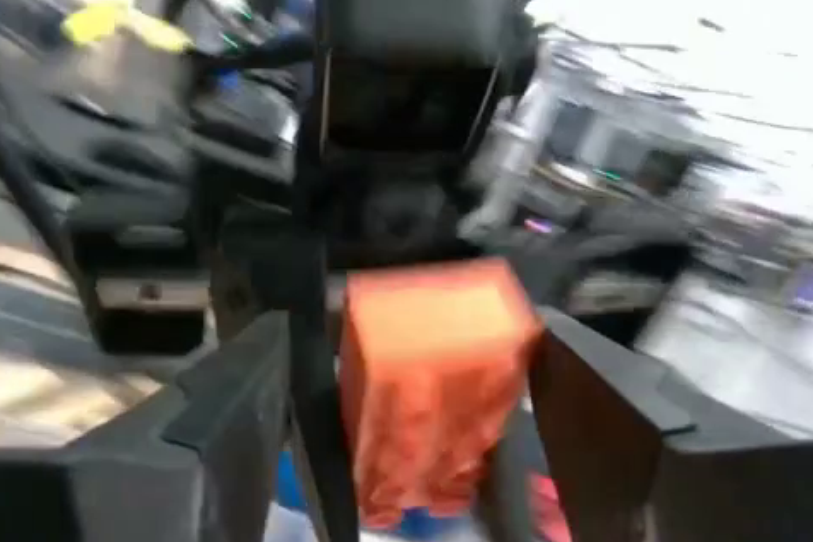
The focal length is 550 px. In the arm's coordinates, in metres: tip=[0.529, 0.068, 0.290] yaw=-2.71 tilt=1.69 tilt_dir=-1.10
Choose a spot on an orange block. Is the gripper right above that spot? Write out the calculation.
Orange block: at (441, 322)
Going straight down, the gripper lands at: (396, 335)
Error right in the picture ~ 0.005 m
Error up in the picture ~ -0.008 m (measured parallel to the ground, though from here the point appears above the landing spot)
Picture right, in the arm's axes = (cos(yaw), sin(yaw)) = (cos(-2.71), sin(-2.71)) = (-0.908, -0.418)
Picture up, in the arm's axes = (-sin(yaw), cos(yaw)) = (0.418, -0.908)
Move = error right * picture right + error up * picture up = 0.005 * (-0.908, -0.418) + (-0.008) * (0.418, -0.908) = (-0.008, 0.005) m
Goal = tip + move = (0.529, 0.068) + (-0.008, 0.005) = (0.521, 0.073) m
Length of the move = sqrt((-0.008)**2 + 0.005**2) = 0.009 m
Lined up (within 0.02 m)? 0.009 < 0.02, so yes
